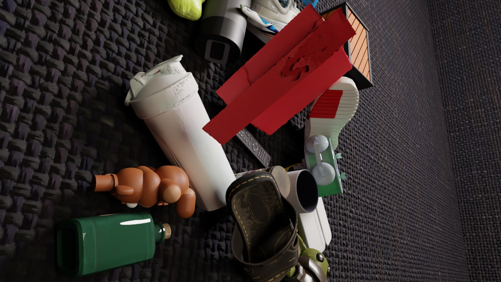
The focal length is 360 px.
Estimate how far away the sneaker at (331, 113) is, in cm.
79.7
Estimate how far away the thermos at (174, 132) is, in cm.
52.2
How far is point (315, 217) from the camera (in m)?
0.80
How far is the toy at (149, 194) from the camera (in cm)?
45.9
